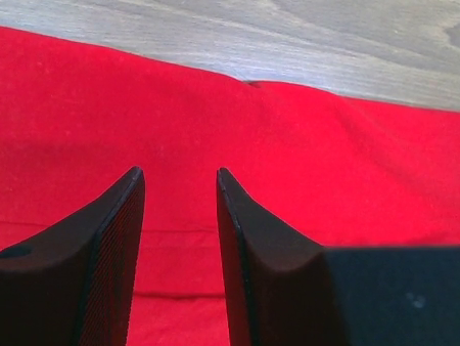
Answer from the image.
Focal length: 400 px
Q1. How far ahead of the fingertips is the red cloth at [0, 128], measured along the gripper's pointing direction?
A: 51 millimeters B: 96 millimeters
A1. A

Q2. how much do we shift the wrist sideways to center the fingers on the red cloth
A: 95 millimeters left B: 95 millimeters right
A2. A

